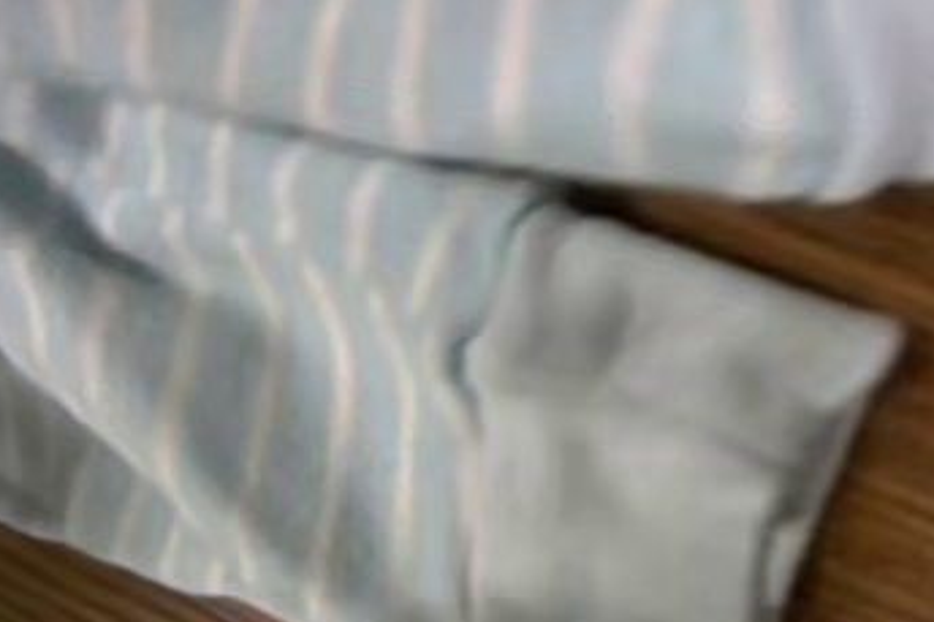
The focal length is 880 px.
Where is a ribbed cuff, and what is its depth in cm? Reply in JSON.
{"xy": [674, 378], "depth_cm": 8.3}
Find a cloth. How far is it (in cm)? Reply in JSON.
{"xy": [166, 297], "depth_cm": 10.3}
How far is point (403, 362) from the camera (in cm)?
9.3
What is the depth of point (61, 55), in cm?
8.7
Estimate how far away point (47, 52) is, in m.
0.087
